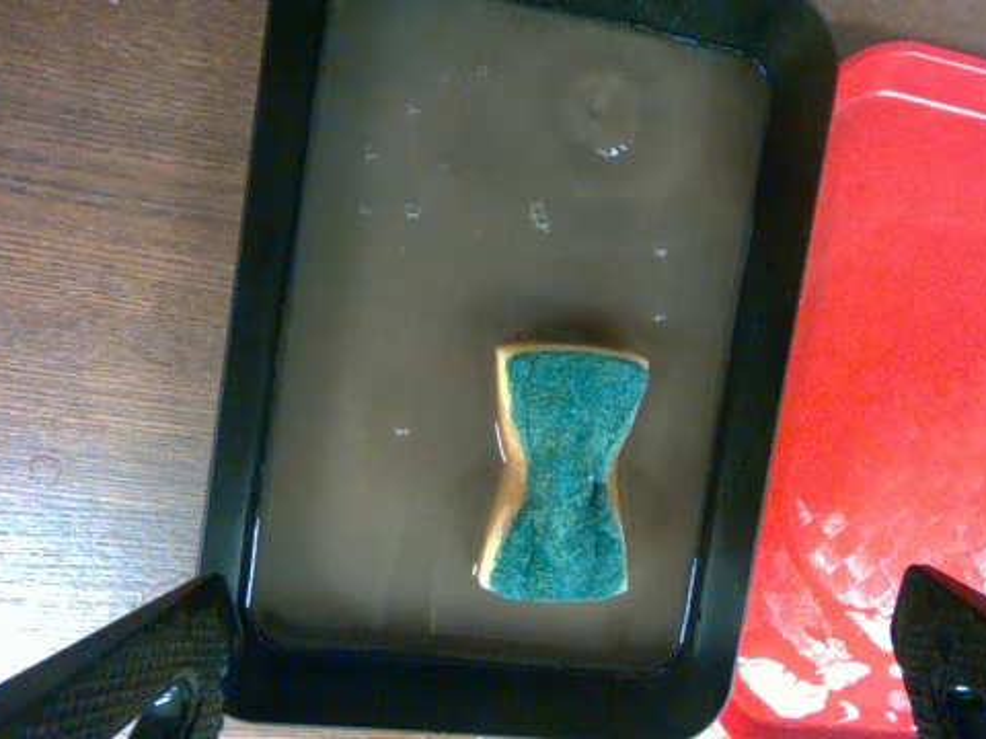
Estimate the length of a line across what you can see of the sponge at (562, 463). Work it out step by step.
Real span ≈ 9.7 cm
Opposite edges: (549, 603), (574, 345)
Span in pixels = √((574 − 549)² + (603 − 345)²) = 259 px
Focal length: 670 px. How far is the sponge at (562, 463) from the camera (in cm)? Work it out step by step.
Distance = focal length × real span ÷ span in pixels = 670 × 9.7 ÷ 259 = 25.1 cm
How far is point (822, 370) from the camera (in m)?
0.278
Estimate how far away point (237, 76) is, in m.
0.232
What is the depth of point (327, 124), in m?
0.237
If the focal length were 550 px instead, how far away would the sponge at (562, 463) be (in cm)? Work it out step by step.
Distance = focal length × real span ÷ span in pixels = 550 × 9.7 ÷ 259 = 20.6 cm
